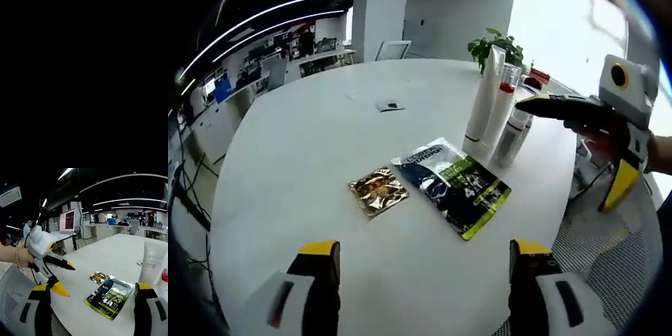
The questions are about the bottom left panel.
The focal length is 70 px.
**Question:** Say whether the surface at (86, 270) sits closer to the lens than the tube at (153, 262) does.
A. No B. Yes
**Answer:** A

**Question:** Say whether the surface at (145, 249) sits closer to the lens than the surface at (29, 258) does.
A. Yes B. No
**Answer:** A

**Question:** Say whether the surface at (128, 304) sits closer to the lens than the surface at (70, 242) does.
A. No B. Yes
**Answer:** B

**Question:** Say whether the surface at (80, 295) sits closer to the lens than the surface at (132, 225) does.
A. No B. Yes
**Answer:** B

